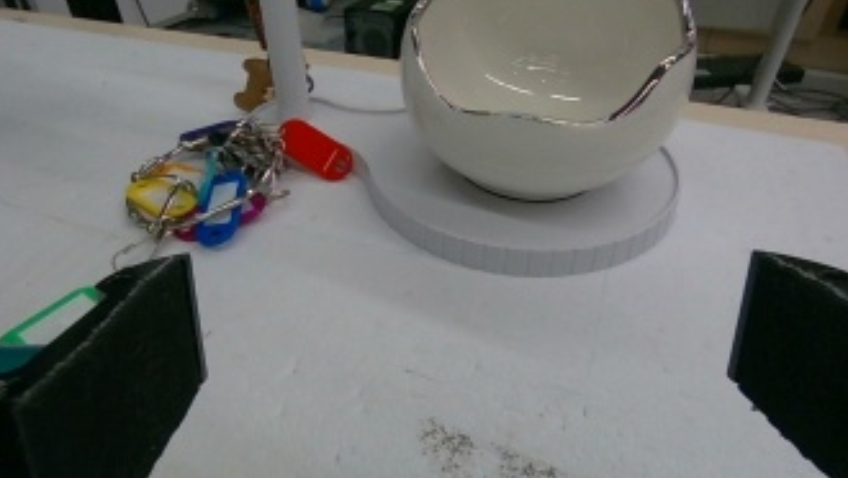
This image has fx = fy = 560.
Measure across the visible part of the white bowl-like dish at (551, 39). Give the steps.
Physical span ≈ 12.2 cm
Edges: (404, 71), (692, 71)
Span in pixels = 692 - 404 = 288 px
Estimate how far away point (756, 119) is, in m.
0.382
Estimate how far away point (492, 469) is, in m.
0.182
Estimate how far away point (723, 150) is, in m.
0.341
